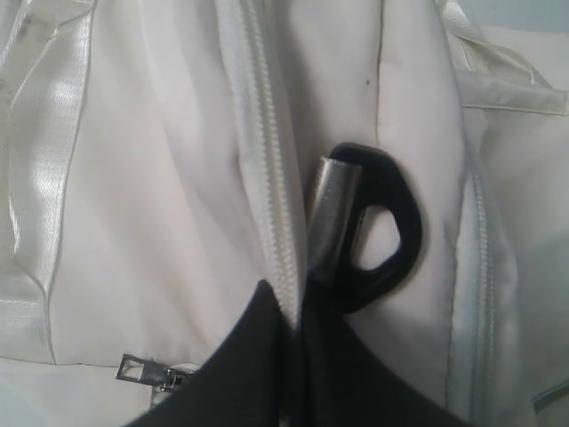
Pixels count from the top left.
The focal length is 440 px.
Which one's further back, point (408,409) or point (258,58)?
Point (258,58) is the farther one.
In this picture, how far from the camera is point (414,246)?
Depth: 4.9 in.
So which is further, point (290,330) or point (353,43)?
Point (353,43) is farther.
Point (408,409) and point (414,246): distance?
Approximately 2.6 in.
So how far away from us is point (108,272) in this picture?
The camera is 8.8 in from point (108,272).
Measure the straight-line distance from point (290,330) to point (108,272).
It's about 6.1 in.
